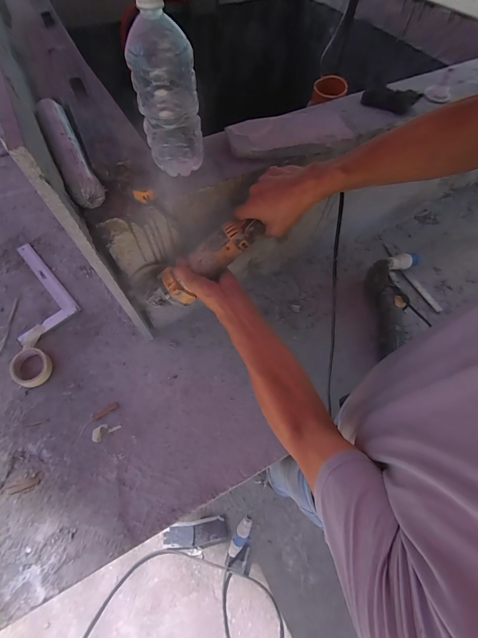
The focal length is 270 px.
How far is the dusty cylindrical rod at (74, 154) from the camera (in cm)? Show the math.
Edge pixels: (40, 99), (96, 208)
Physical span ≈ 21.3 cm
Span in pixels = √((96 - 40)² + (208 - 99)²) = 123 px
Depth = focal length × physical span / span in pixels = 270 × 21.3 / 123 = 46.8 cm
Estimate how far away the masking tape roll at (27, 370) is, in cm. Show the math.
Edge pixels: (9, 367), (53, 367)
Physical span ≈ 11.1 cm
Span in pixels = 53 - 9 = 44 px
Depth = focal length × physical span / span in pixels = 270 × 11.1 / 44 = 68.1 cm
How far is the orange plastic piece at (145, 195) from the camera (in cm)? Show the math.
Edge pixels: (133, 196), (155, 195)
Physical span ≈ 3.5 cm
Span in pixels = √((155 - 133)² + (196 - 195)²) = 22 px
Depth = focal length × physical span / span in pixels = 270 × 3.5 / 22 = 43.0 cm
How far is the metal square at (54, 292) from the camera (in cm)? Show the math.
Edge pixels: (29, 243), (29, 345)
Physical span ≈ 30.6 cm
Span in pixels = 345 - 243 = 102 px
Depth = focal length × physical span / span in pixels = 270 × 30.6 / 102 = 81.0 cm
